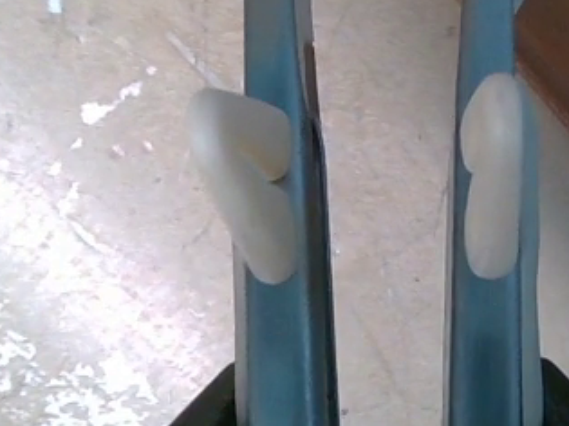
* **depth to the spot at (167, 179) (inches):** 8
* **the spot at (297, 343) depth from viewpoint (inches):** 3
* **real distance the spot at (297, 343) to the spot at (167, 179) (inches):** 6
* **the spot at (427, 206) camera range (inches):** 9
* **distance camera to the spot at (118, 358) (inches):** 9
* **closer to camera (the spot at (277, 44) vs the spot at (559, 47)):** spot at (277, 44)
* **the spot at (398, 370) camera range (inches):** 9
